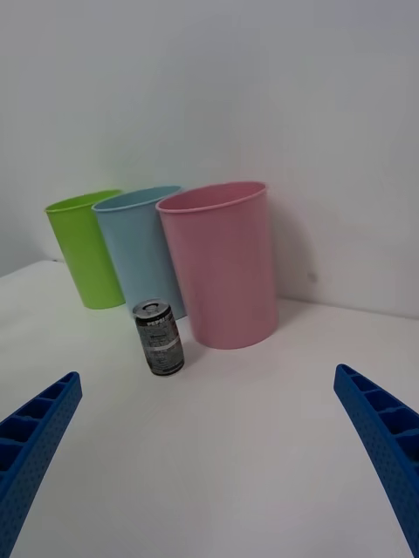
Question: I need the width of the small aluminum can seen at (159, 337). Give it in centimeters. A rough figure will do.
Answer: Close to 5 cm.

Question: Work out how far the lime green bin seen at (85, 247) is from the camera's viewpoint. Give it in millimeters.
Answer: About 674 mm.

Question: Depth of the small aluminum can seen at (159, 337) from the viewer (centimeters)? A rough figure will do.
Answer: Its depth is about 47 cm.

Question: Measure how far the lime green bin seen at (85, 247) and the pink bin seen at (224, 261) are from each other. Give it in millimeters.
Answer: Straight line: 340 mm.

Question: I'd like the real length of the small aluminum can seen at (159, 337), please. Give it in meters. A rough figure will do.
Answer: Best guess, 0.11 m.

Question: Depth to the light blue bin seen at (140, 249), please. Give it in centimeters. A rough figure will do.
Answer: Maybe 57 cm.

